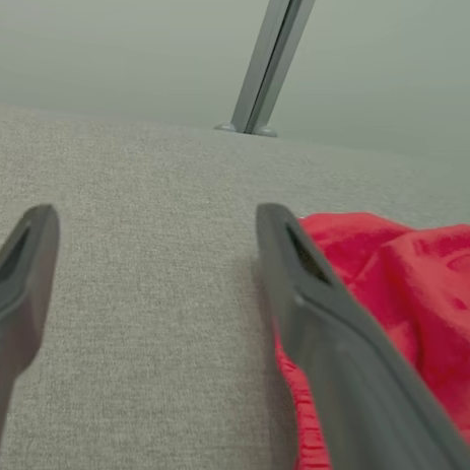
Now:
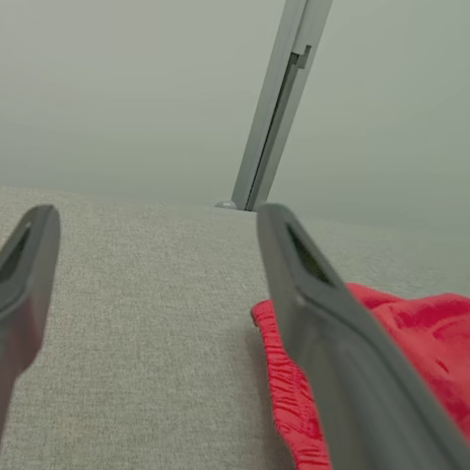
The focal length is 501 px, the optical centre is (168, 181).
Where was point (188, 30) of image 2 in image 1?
out of view
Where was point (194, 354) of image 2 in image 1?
[198, 286]
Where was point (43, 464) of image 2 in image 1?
[38, 403]
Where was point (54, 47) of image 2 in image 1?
out of view
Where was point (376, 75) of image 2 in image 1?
out of view
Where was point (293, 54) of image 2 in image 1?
out of view
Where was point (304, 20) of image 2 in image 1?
out of view
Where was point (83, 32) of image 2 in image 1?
out of view
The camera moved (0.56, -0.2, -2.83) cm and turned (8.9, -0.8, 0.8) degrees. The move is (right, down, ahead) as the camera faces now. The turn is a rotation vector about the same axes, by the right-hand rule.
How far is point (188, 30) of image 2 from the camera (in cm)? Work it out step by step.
Match in image 1: out of view, so can't triangulate
Estimated depth ~ 67.1 cm
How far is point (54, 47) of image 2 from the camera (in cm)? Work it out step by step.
Match in image 1: out of view, so can't triangulate
Estimated depth ~ 65.2 cm
